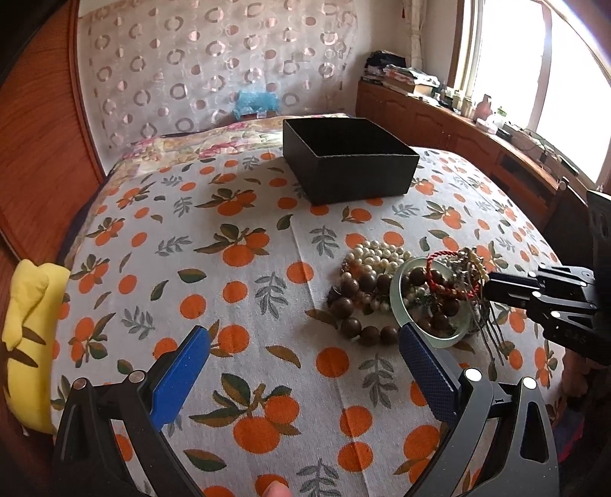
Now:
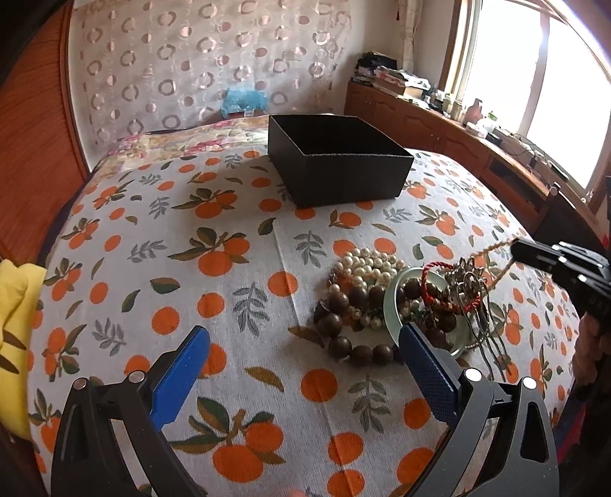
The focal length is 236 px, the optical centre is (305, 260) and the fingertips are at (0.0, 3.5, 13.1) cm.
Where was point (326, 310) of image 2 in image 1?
[339, 294]
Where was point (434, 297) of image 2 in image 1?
[439, 284]
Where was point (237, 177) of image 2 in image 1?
[255, 177]
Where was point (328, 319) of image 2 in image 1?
[339, 303]
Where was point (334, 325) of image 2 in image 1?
[345, 308]
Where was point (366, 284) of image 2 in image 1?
[375, 272]
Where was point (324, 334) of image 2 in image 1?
[337, 316]
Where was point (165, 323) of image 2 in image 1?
[193, 309]
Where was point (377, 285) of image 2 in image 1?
[386, 274]
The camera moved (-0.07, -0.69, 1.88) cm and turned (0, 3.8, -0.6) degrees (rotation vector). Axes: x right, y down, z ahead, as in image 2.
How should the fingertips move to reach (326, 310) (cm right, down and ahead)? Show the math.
Match in image 1: (339, 294)
Lens distortion: small
With the camera's turn undone = (339, 294) rotated by (0, -3.8, 0.6) degrees = (323, 294)
Disparity in y = 294 - 310 = -16 px
Pixels from centre = 294 - 260 = 34 px
Depth = (focal length * move down - pixels from centre * move ahead) / disparity = (236 * (-0.69) - 34 * 1.88) / (-16) = (-162.84 - 63.92) / (-16) = -226.76 / (-16) = 14.2 cm
Right of the camera = (x - centre x) * depth / focal length = (326 - 305) * 14.2 / 236 = 1.3 cm
Down from the camera = (y - centre y) * depth / focal length = (310 - 260) * 14.2 / 236 = 3.0 cm
From the fingertips = (right, down, depth) - fingertips = (1.3, 3.0, 14.2) - (0.0, 3.5, 13.1) = (1.3, -0.5, 1.1) cm
If I closed now, would that point be between the fingertips? maybe
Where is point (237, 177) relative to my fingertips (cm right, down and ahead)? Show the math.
Match in image 1: (255, 177)
Lens distortion: small
With the camera's turn undone = (255, 177) rotated by (0, -3.8, 0.6) degrees = (239, 175)
Disparity in x = 239 - 237 = 2 px, too small to triangulate
Depth by eye: about 24.9 cm
Right of the camera: about -7.7 cm
Down from the camera: about -9.5 cm
From the fingertips = (right, down, depth) - fingertips = (-7.7, -9.5, 24.9) - (0.0, 3.5, 13.1) = (-7.7, -13.0, 11.8) cm
If I closed now, would that point be between the fingertips? no
